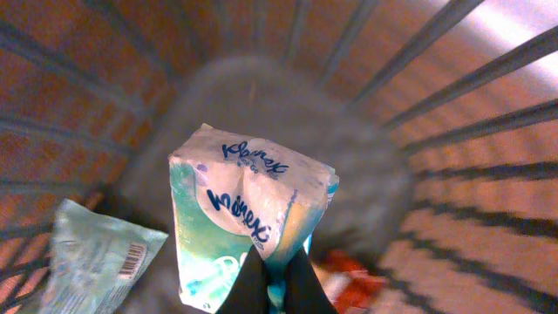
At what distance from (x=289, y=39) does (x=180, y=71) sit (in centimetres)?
9.3

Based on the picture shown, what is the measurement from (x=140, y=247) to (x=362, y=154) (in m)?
0.208

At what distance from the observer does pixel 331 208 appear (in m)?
0.258

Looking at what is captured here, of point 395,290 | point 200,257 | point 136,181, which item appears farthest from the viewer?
point 136,181

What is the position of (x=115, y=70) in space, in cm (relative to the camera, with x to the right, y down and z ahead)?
(-10.0, -5.4, 17.1)

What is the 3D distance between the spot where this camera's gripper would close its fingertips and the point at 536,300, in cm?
13.3

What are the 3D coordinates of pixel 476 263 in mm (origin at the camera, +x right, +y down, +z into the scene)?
(118, 64, 168)

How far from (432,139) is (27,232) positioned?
29.5 centimetres

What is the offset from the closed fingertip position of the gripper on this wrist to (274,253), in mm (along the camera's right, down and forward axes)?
(-1, -5, -11)

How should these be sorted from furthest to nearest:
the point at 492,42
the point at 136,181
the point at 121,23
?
the point at 136,181, the point at 121,23, the point at 492,42

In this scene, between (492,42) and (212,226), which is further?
(492,42)

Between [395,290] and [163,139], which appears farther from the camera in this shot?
[163,139]

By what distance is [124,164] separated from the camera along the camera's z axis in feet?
0.787

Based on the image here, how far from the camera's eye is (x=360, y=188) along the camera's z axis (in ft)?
0.855

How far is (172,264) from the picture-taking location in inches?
9.83

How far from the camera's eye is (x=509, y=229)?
0.159m

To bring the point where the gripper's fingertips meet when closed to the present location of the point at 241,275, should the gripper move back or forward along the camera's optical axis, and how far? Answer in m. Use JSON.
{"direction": "back", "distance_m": 0.023}

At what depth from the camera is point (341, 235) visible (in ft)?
0.846

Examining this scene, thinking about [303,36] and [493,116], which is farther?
[303,36]

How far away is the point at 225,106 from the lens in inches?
10.21

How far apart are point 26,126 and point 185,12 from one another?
116mm

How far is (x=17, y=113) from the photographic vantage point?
13.5 cm

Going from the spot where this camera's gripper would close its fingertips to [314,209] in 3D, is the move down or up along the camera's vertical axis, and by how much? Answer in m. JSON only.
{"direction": "up", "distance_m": 0.018}

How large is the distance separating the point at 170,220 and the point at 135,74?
0.419ft

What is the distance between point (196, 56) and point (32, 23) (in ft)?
0.416

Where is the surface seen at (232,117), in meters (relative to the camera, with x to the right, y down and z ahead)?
(-0.044, -0.037, 0.259)

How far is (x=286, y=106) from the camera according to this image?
26.1 centimetres
